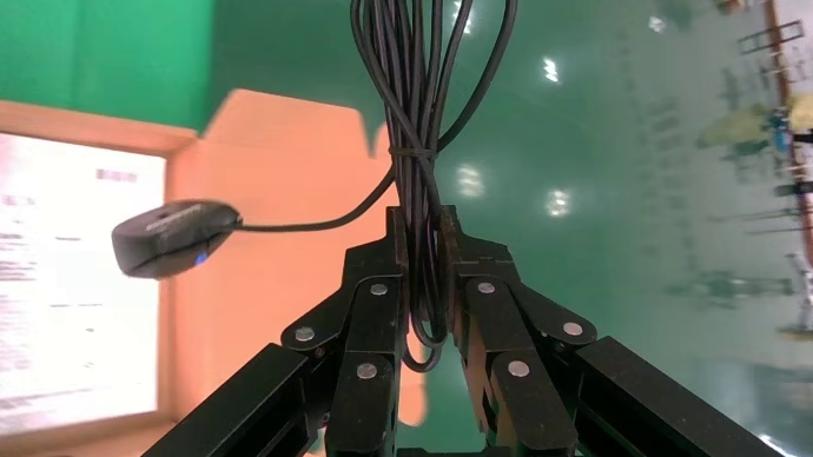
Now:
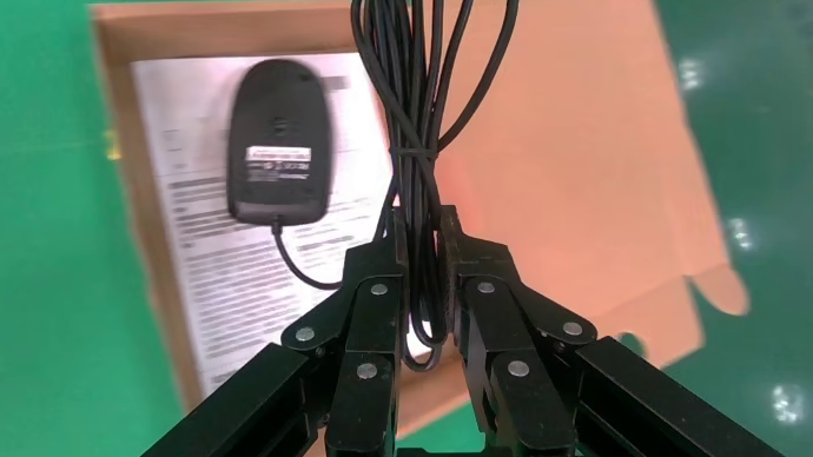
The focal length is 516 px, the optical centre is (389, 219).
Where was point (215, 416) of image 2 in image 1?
on the gripper
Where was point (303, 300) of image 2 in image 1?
[36, 351]
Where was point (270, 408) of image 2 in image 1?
on the gripper
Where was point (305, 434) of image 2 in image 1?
on the gripper
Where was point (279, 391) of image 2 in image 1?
on the gripper
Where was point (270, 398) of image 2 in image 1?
on the gripper
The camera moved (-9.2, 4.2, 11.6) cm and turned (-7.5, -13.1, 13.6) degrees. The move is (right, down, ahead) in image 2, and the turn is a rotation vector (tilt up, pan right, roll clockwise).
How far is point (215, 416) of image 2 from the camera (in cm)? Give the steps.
Same point in image 1: it moves with the camera, so can't triangulate
Depth ≈ 8.0 cm
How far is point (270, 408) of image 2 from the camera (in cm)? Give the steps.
Same point in image 1: it moves with the camera, so can't triangulate
Depth ≈ 8.5 cm
